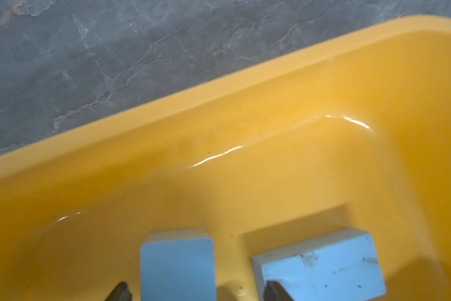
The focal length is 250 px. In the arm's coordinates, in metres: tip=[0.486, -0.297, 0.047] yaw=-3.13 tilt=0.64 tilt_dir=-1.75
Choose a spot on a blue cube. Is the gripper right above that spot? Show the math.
Blue cube: pixel (176, 280)
Spot straight below the gripper: (196, 283)
Gap right in the image ~ -0.008 m
Gap up in the image ~ 0.001 m
Image right, in the arm's axes = (cos(yaw), sin(yaw)) = (cos(-3.13), sin(-3.13)) = (-1.000, -0.012)
Image up, in the arm's axes = (-sin(yaw), cos(yaw)) = (0.012, -1.000)
Move = gap right * image right + gap up * image up = -0.008 * (-1.000, -0.012) + 0.001 * (0.012, -1.000) = (0.008, -0.001) m
Target = tip + move = (0.486, -0.297) + (0.008, -0.001) = (0.494, -0.298) m
Distance to move = sqrt(0.008**2 + (-0.001)**2) = 0.008 m
Lined up (within 0.02 m)? 0.008 < 0.02, so yes
